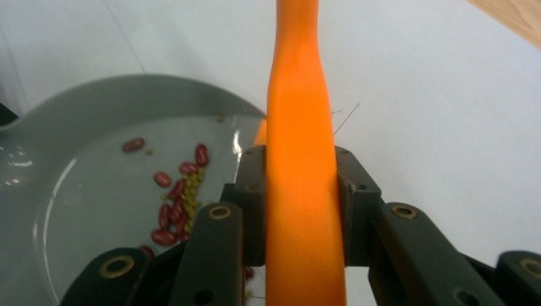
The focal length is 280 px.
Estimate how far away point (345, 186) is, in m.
0.079
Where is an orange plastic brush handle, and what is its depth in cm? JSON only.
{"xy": [305, 250], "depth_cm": 7.5}
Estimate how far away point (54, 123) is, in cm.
17.4
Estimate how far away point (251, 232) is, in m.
0.078
